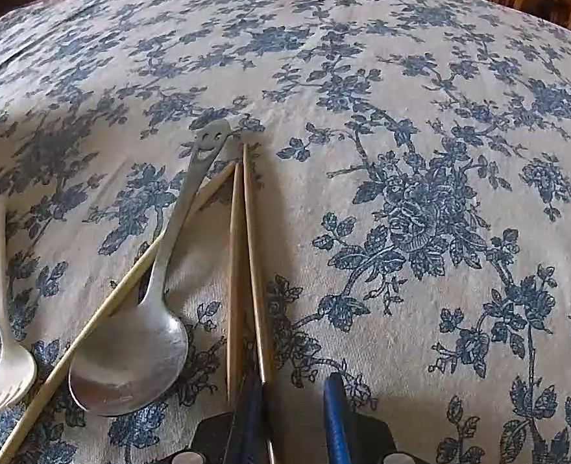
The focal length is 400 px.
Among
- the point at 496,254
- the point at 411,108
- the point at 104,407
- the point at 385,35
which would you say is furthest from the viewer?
the point at 385,35

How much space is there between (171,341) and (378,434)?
0.255 ft

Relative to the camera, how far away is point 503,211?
174mm

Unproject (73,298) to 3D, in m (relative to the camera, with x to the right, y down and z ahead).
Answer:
(-0.089, 0.025, 0.149)

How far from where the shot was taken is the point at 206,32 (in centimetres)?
32.4

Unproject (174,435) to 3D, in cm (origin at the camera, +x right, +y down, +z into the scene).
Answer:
(-3.7, 6.4, 11.3)

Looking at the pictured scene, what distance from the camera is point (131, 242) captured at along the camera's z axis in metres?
0.168

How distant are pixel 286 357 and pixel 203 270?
4.9 cm

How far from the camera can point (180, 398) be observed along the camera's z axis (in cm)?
12.2

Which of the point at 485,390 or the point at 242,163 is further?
the point at 242,163

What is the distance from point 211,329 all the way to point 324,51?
0.765 feet

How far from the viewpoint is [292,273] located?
0.502ft

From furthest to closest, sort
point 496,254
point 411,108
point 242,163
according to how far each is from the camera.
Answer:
point 411,108 > point 242,163 > point 496,254

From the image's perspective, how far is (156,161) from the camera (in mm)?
204

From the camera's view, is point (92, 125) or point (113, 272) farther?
point (92, 125)

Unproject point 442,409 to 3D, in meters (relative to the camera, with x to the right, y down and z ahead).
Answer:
(0.052, 0.057, 0.116)

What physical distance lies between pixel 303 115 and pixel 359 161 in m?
0.050

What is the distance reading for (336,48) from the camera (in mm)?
289

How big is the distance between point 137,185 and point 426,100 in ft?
0.592

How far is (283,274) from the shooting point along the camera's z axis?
0.153 meters

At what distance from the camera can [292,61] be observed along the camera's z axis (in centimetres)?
27.3

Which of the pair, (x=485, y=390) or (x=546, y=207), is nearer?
(x=485, y=390)

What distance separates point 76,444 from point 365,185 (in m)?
0.162
